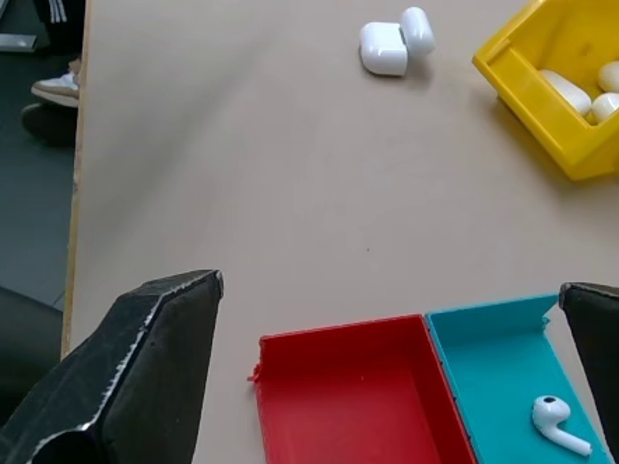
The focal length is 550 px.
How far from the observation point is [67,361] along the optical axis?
67 millimetres

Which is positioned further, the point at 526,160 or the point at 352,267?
the point at 526,160

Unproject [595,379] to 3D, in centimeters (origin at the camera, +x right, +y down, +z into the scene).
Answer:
(4.7, 2.4, 8.6)

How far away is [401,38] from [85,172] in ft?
0.76

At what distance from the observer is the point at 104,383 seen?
62 millimetres

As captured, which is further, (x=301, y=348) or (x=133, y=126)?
(x=133, y=126)

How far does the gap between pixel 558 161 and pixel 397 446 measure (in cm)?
20.1

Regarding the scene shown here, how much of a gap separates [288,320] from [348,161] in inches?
4.69

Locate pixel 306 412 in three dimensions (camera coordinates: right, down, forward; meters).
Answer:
(-0.001, 0.074, 0.223)

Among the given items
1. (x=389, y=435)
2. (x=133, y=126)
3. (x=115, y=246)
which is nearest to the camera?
(x=389, y=435)

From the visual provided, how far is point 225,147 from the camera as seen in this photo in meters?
0.33

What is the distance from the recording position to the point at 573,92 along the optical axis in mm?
361

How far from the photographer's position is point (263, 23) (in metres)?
0.43

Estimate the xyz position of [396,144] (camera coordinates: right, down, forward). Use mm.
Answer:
(55, -55, 348)

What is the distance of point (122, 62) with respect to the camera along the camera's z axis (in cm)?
37.6

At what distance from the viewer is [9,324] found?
1.311 feet

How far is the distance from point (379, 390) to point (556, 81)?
10.26 inches

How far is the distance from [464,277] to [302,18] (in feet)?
0.85

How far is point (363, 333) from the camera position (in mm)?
226

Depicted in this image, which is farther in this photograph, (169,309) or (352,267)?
(352,267)

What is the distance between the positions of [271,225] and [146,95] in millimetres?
130

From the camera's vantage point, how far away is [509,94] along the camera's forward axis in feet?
1.14

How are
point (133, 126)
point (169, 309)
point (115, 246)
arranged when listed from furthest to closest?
point (133, 126) > point (115, 246) > point (169, 309)
